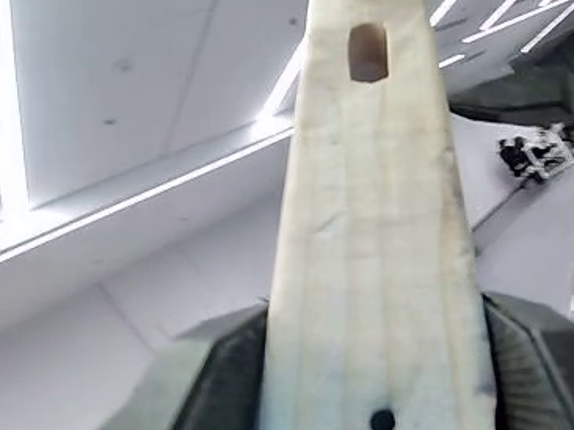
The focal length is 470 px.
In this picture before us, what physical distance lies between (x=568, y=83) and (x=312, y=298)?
0.156 meters

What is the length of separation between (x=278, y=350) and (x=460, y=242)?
0.042 metres

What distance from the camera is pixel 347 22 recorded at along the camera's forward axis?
129mm

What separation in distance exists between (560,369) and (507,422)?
0.061 feet

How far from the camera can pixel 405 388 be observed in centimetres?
7.5

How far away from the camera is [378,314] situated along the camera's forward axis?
0.277 feet

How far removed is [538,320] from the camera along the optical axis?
0.070 m

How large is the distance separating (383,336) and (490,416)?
0.88 inches

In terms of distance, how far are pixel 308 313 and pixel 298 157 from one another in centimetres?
4.0

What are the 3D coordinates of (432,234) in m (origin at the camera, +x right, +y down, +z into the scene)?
(0.030, 0.004, 0.094)

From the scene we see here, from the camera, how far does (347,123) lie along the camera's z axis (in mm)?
115

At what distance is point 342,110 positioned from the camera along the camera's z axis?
117 mm

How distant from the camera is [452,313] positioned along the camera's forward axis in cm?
8.2

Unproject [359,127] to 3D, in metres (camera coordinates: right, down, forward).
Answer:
(0.017, -0.020, 0.114)

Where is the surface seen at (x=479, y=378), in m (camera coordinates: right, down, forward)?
(0.032, 0.027, 0.073)

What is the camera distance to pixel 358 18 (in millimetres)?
130

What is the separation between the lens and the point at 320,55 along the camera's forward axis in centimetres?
12.6
